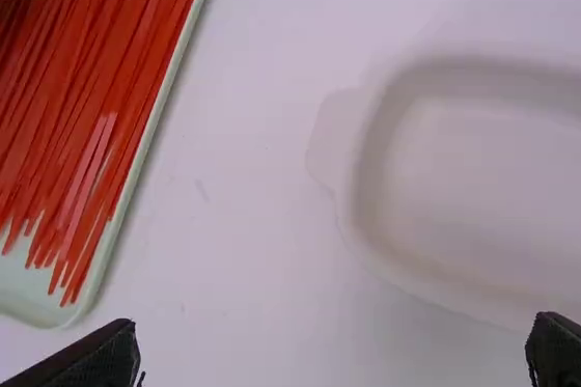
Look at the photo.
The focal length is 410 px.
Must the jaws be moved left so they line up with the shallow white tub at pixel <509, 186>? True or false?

false

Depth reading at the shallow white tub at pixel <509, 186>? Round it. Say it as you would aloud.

twenty-five centimetres

